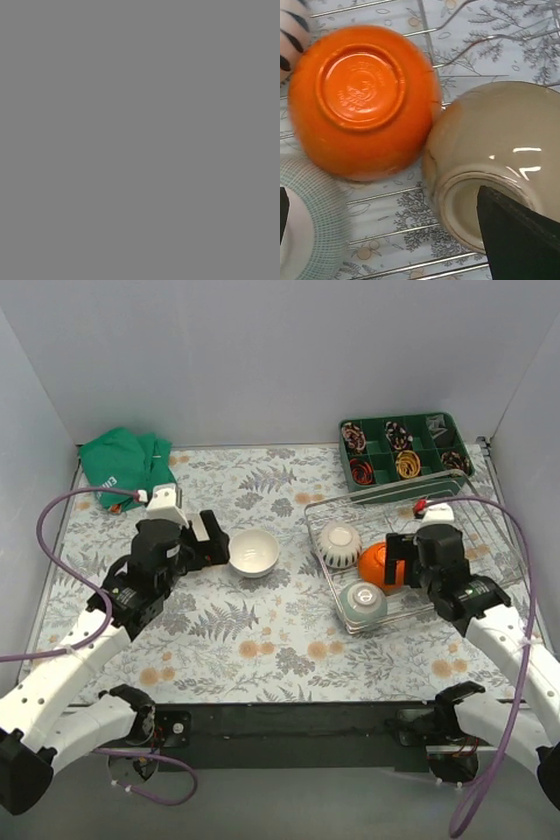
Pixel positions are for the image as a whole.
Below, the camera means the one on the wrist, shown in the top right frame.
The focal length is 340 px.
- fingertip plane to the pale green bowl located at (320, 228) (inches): 0.8
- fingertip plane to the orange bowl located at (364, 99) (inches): 3.0
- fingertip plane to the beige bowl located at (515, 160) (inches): 0.9
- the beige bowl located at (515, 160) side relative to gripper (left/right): right
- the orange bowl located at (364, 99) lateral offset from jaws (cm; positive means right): -1.1
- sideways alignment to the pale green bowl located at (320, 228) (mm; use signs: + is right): -40
